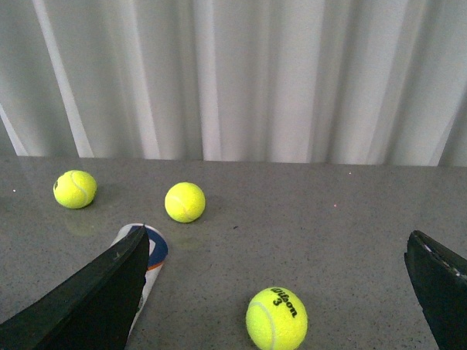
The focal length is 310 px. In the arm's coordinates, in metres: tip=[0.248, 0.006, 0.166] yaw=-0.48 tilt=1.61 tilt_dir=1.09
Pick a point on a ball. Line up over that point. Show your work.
Ball: at (275, 317)
Going straight down, the gripper lands: below the image
Error right in the image ≈ 0.018 m
Error up in the image ≈ 0.132 m
Image right, in the arm's axes = (cos(yaw), sin(yaw)) = (cos(-0.48), sin(-0.48)) = (0.887, -0.462)
Image up, in the arm's axes = (-sin(yaw), cos(yaw)) = (0.462, 0.887)
Move = error right · image right + error up · image up = 0.018 · (0.887, -0.462) + 0.132 · (0.462, 0.887) = (0.077, 0.109) m
Target = tip + move = (0.248, 0.006) + (0.077, 0.109) = (0.325, 0.115) m
Length of the move = √(0.077² + 0.109²) = 0.133 m
Lined up already (within 0.02 m)? 0.133 ≥ 0.02, so no
